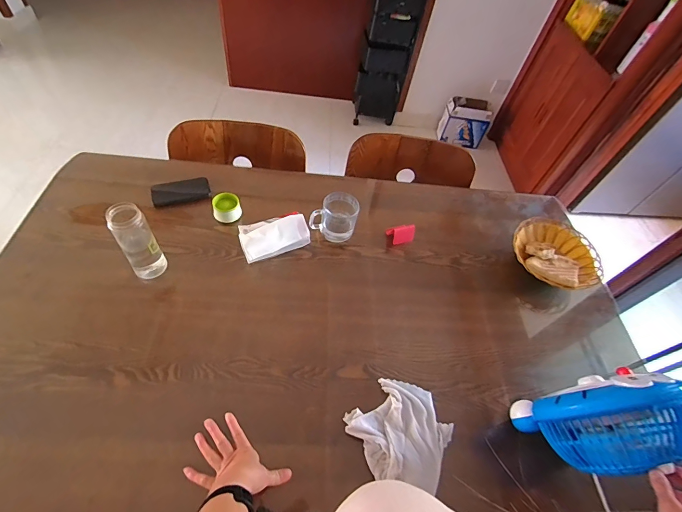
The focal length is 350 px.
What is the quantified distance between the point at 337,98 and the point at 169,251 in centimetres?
185.4

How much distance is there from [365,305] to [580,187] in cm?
200.6

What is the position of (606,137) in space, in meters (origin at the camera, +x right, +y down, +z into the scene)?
(1.279, -0.574, 1.732)

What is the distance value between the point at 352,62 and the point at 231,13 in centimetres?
80.6

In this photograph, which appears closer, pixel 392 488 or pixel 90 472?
pixel 392 488

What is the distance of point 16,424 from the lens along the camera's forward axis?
598mm

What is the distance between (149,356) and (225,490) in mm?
357

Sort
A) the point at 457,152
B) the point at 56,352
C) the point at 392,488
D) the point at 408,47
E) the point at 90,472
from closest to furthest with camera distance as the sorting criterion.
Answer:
the point at 392,488 → the point at 90,472 → the point at 56,352 → the point at 457,152 → the point at 408,47

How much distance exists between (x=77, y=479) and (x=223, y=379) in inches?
10.40

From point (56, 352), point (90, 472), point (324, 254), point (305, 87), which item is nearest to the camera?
point (90, 472)

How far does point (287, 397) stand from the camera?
0.684 metres

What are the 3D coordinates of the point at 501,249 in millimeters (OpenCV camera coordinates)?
(433, -18, 964)

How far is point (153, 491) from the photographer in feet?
1.859

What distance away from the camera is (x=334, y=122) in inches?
94.24

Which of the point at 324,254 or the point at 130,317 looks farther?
the point at 324,254

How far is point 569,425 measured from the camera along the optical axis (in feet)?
1.871

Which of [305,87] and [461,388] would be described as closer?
[461,388]

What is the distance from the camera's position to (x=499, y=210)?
3.490 feet

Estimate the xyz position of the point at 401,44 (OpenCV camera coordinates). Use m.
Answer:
(0.349, -1.224, 2.052)

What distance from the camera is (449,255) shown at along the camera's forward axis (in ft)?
3.113

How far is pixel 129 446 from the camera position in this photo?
23.66 inches

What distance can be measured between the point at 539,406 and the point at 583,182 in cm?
197.3

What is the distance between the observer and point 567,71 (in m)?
1.718
